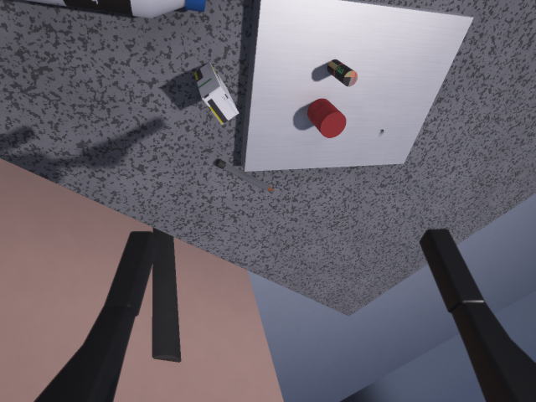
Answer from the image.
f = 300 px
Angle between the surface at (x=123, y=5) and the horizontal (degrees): 43°
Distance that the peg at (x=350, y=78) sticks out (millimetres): 33 millimeters
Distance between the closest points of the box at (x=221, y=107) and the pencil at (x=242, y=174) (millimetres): 69 millimeters
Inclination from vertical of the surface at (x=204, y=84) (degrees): 0°
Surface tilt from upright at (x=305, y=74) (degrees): 90°
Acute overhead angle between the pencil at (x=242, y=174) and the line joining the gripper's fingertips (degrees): 40°
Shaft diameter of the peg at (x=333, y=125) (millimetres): 26 millimeters
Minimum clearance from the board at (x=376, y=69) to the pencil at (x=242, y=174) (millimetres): 7 millimeters
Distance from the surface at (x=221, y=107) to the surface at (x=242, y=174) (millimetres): 120 millimeters
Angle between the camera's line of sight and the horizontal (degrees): 47°
